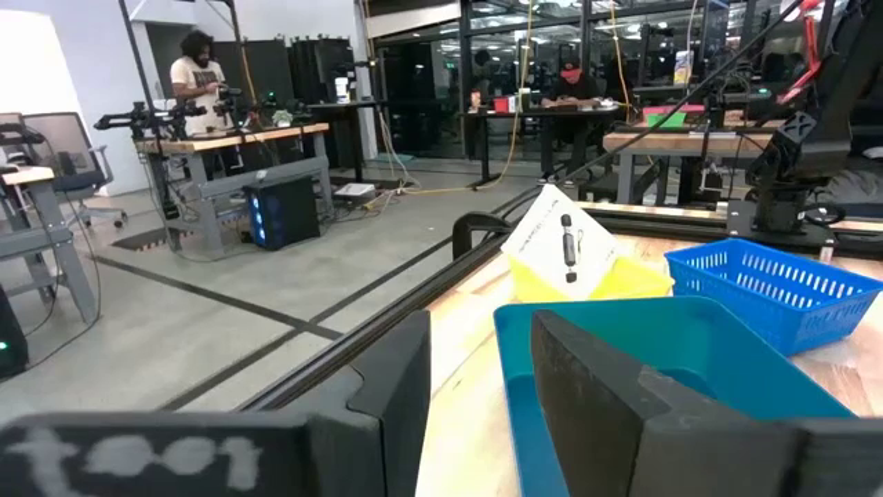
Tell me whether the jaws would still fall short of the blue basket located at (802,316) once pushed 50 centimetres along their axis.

no

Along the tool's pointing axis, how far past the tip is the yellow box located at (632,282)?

34.9 centimetres ahead.

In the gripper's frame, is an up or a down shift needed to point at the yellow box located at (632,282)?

To aim directly at the yellow box located at (632,282), the end effector must shift, in its own frame, down.

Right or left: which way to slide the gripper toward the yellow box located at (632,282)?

Right, no doubt.

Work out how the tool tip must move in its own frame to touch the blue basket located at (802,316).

Go 28.6 centimetres to the right, 12.0 centimetres down and 23.2 centimetres forward.

